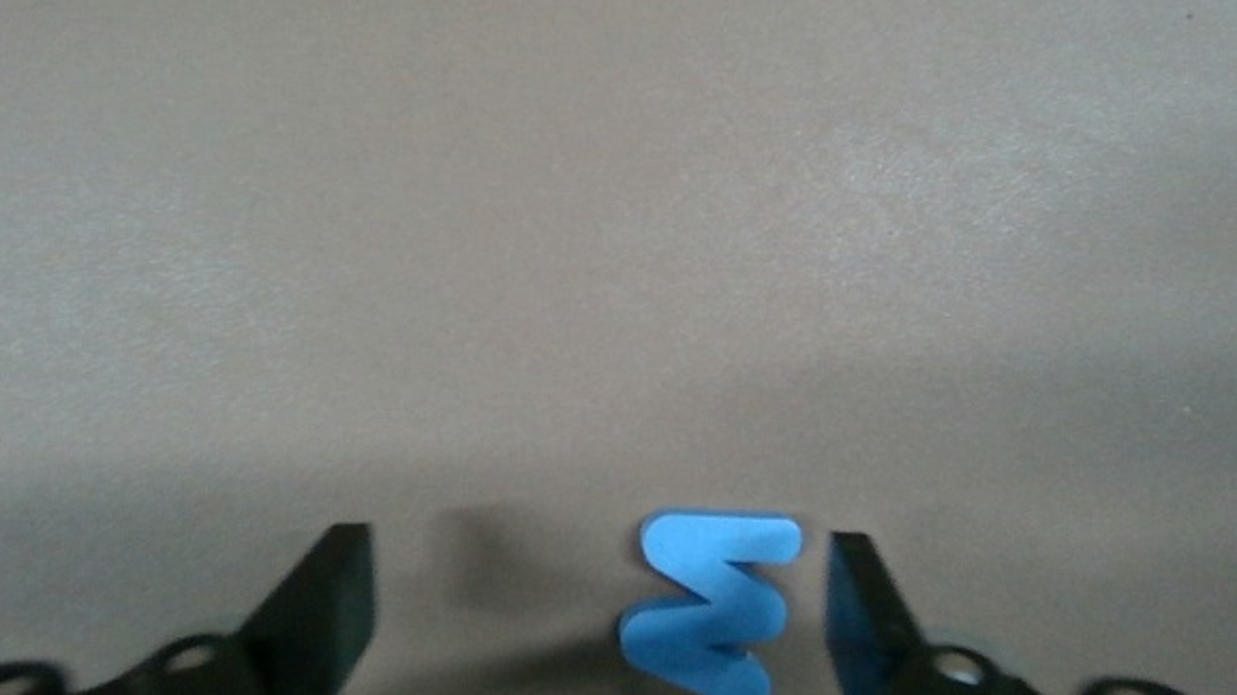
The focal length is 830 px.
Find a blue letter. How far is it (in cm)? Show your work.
Pixel: (709, 608)
Edges: (687, 690), (727, 514)
Size in the image = √((727 − 687)² + (690 − 514)²) = 180 px
Physical size ≈ 3.4 cm
Depth = focal length × physical size / size in the image = 830 × 3.4 / 180 = 15.7 cm
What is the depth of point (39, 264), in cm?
16.9
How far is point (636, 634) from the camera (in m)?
0.161
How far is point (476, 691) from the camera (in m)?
0.165
